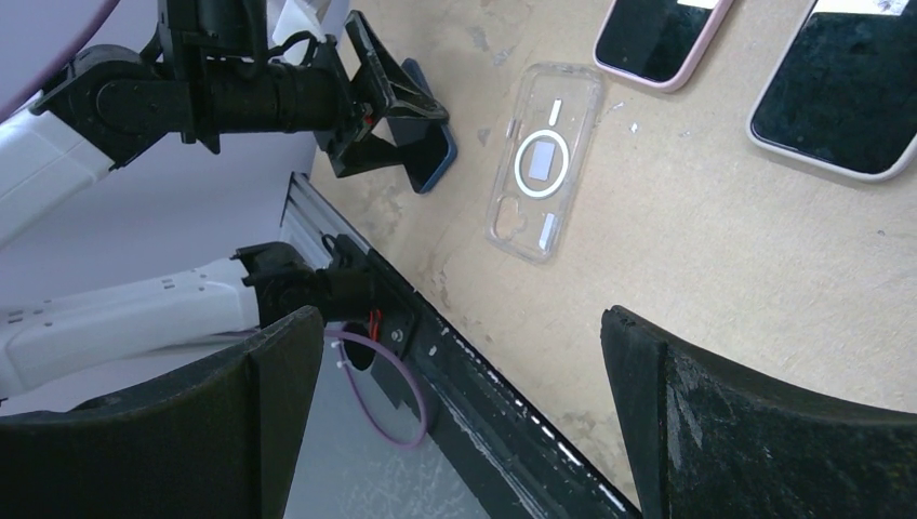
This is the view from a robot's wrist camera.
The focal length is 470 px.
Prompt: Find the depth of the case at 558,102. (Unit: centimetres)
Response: 37.0

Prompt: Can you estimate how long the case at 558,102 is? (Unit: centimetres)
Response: 15.7

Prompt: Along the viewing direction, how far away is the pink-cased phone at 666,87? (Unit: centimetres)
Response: 29.6

